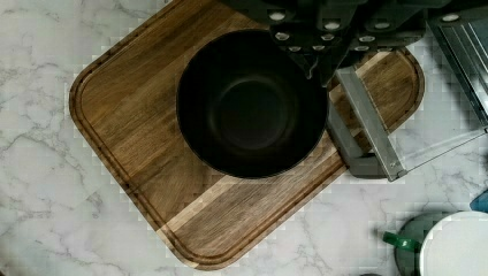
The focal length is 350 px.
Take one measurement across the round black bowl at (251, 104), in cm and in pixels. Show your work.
True size ≈ 16.5 cm
Opposite edges: (194, 57), (300, 160)
Size in the image = √((300 - 194)² + (160 - 57)²) = 148 px
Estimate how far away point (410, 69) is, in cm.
46.0
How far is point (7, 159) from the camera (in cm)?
46.4
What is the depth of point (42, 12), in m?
0.49
